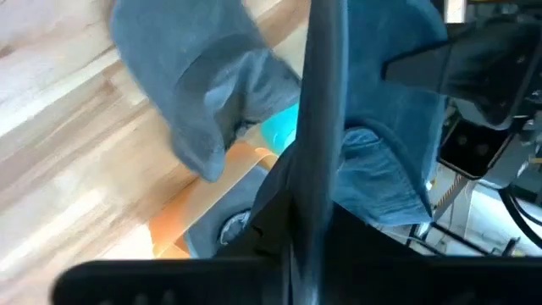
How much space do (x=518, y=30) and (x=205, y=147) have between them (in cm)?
26.0

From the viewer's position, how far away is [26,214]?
26.6 cm

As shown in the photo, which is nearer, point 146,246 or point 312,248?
point 312,248

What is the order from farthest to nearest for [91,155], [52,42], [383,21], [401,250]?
[91,155] > [52,42] > [383,21] > [401,250]

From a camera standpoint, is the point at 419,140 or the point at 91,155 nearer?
the point at 419,140

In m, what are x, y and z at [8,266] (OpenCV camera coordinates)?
(-0.267, 0.113, 0.273)

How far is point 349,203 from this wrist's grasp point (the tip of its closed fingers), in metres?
0.09

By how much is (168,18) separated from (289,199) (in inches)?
8.76

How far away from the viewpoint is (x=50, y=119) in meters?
0.25

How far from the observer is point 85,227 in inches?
11.92

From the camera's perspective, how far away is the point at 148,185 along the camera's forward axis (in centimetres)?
33.0

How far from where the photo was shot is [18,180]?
0.828 feet

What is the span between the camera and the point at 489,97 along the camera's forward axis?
168mm

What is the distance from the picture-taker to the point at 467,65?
0.16m

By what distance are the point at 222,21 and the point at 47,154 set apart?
21.1 cm

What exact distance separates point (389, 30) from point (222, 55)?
16.0cm

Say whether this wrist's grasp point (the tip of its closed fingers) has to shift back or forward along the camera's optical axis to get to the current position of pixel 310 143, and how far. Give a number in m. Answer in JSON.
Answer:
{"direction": "back", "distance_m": 0.028}

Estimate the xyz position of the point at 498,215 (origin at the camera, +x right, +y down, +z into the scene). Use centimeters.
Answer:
(316.8, 88.6, 386.6)

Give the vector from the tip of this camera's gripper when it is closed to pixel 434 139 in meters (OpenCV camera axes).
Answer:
(0.093, -0.028, 0.069)

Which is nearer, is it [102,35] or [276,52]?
[102,35]

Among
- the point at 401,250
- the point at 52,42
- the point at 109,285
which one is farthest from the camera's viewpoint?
the point at 52,42

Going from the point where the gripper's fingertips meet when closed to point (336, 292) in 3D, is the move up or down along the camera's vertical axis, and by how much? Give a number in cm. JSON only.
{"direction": "down", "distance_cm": 1.8}

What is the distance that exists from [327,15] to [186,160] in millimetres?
269

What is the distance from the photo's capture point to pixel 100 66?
25.7cm

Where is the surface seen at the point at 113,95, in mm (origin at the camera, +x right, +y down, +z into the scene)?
(-163, -58, 273)

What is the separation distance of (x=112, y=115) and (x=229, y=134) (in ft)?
0.43

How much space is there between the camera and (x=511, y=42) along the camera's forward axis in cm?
15.4
